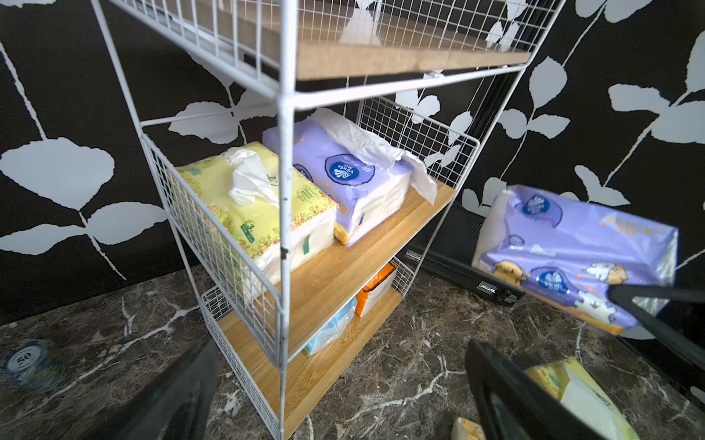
**What is the remaining forward travel for the fingers to reach the yellow tissue pack @ (250, 222)? Use a full sentence.**
The approach depth from the fingertips to the yellow tissue pack @ (250, 222) is about 94 millimetres.

**right shift needed to reach the yellow tissue pack @ (250, 222)? (yes/no)**
No

**Up or down, and how much, to bring the fingers in line with the yellow tissue pack @ (250, 222) in the wrist camera picture? Use a full sentence.**
Relative to where the jaws point in the wrist view, the yellow tissue pack @ (250, 222) is 3 millimetres up.

